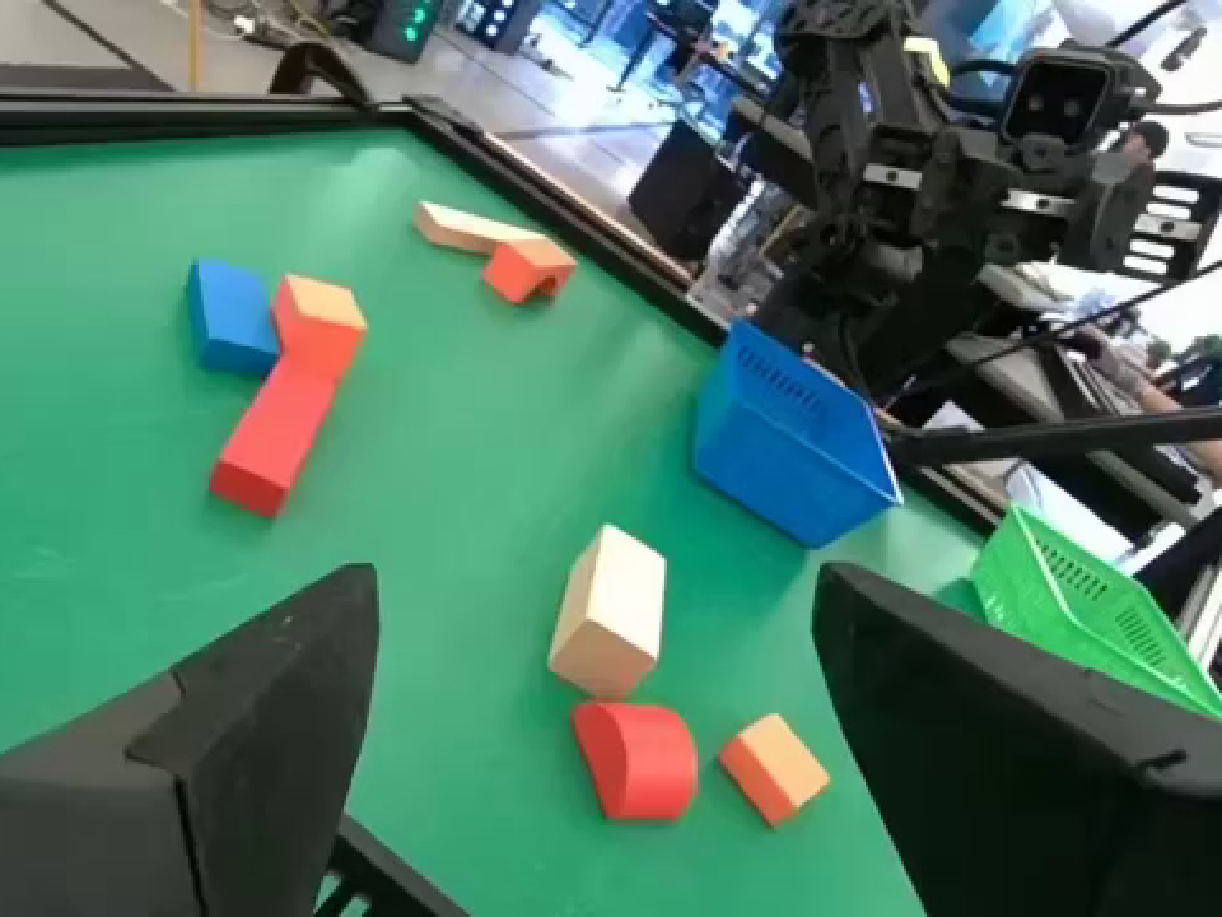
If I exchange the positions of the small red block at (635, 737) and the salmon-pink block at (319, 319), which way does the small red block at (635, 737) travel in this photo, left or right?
left
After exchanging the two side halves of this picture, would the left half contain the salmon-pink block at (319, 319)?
no
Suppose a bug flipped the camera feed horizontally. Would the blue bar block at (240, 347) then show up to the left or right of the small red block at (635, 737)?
right
